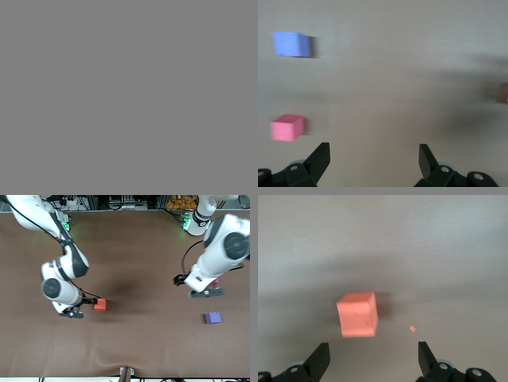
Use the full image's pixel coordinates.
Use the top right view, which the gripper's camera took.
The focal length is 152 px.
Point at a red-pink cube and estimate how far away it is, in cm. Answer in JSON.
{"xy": [287, 127], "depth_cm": 44.1}
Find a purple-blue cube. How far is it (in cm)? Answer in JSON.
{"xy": [291, 44], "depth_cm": 38.4}
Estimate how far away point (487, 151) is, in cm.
52.7
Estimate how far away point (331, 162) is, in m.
0.54
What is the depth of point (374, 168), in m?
0.54
